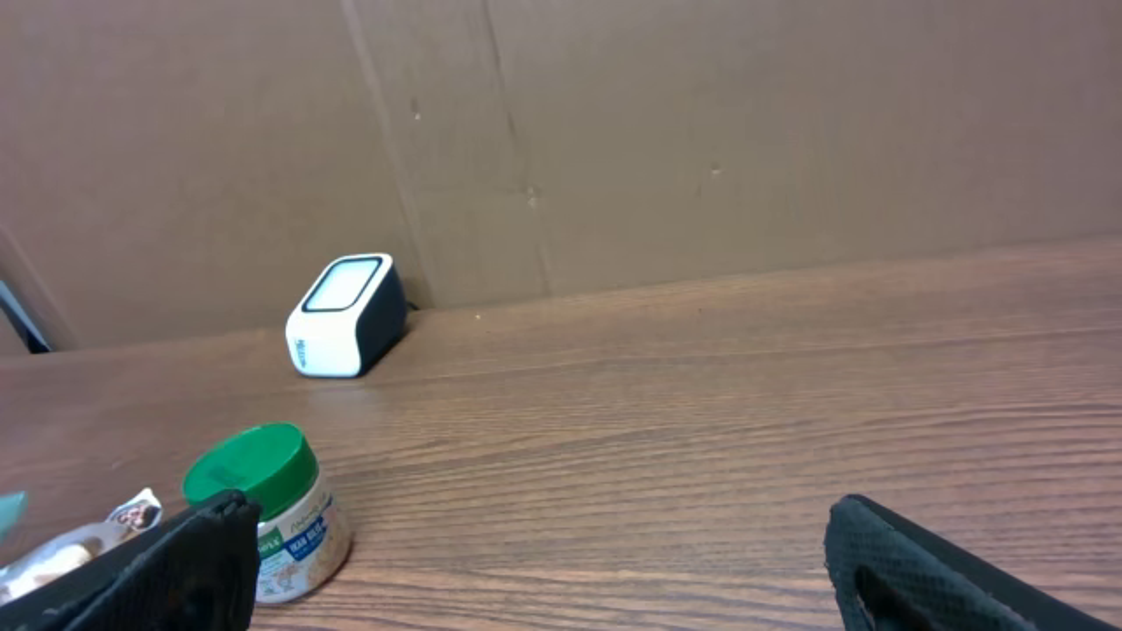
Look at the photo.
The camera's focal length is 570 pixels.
### If the white barcode scanner were perfectly sharp in this shot, would any blur on the jar come from it being behind the focus or in front of the focus?
In front of the focus

### Imagine walking toward the camera from a point far beyond both objects along its line of sight. Which would you reach first, the white barcode scanner or the jar?
The white barcode scanner

### Would a gripper entering from the left border of the photo reach the jar sooner than one entering from the right border?
Yes

